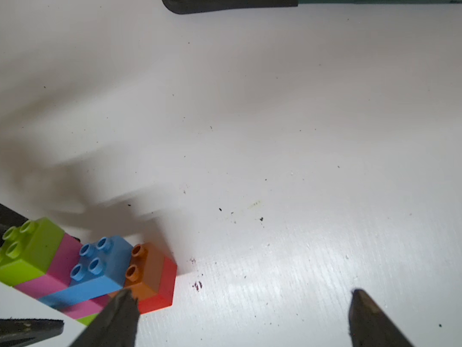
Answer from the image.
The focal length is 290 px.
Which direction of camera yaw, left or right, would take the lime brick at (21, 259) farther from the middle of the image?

Right.

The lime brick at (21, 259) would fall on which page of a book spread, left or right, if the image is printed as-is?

Left.

